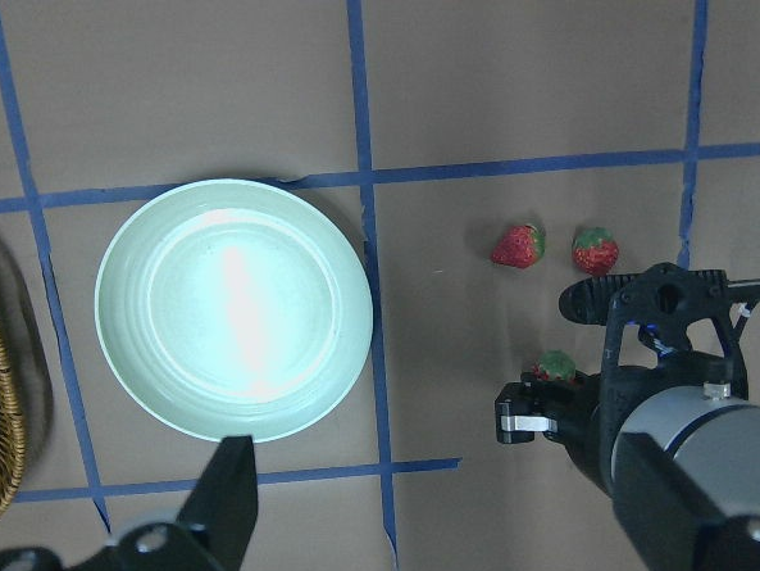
**Question:** What forward distance along the approach axis separates the fingertips from the strawberry near (x=595, y=250) in mm? A rough figure will do. Return JSON.
**Answer:** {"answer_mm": 280}

**Question:** What forward distance along the approach axis separates the fingertips from the plate near (x=233, y=302) in mm? A rough figure will do. Return JSON.
**Answer:** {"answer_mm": 285}

**Question:** You're trying to reach the strawberry near (x=595, y=250). Move left or right? Return JSON.
**Answer:** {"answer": "right"}

**Question:** lateral offset of the plate near (x=233, y=302) from the end effector's fingertips. [mm] A rough figure will do. Return JSON. Positive means right.
**Answer:** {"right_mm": -134}

